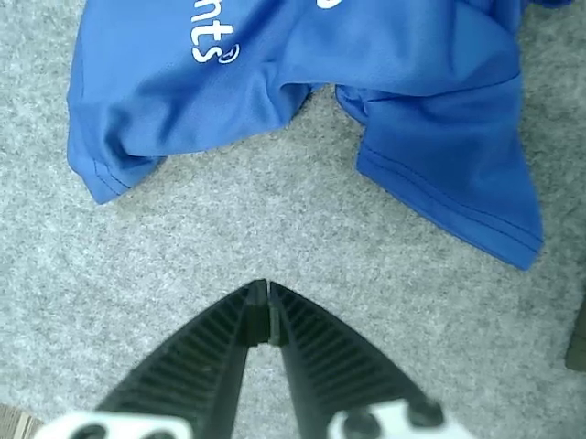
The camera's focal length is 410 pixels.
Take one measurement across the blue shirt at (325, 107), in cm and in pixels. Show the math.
True span: about 20.8 cm
Endpoints: (70, 77), (517, 131)
Span in the image = sqrt((517 - 70)^2 + (131 - 77)^2) = 450 px
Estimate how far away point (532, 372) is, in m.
0.225
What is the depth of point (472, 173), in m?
0.187
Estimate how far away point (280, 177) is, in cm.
21.8
